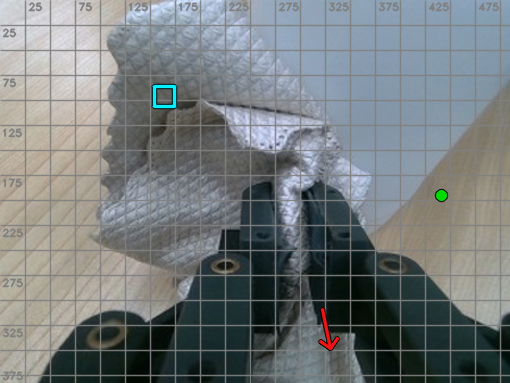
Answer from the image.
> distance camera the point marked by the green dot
7.0 inches
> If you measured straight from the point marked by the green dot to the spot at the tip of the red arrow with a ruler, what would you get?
4.9 inches
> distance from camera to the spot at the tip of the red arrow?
3.5 inches
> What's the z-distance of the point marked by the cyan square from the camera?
3.7 inches
